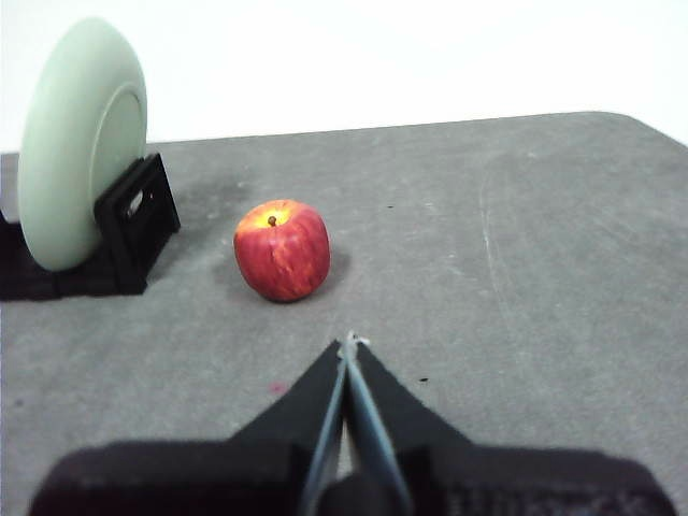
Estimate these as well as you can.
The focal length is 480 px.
Say the depth of the surface at column 47, row 267.
36 cm.
Say the depth of the surface at column 378, row 266.
41 cm.
Say the depth of the pale green plate at column 81, row 140.
32 cm.
Say the depth of the surface at column 517, row 486.
5 cm.
Say the depth of the surface at column 326, row 443.
9 cm.
Say the depth of the surface at column 511, row 404.
27 cm.
Let me know the depth of the surface at column 378, row 329.
34 cm.
depth from camera for the surface at column 292, row 291
35 cm.
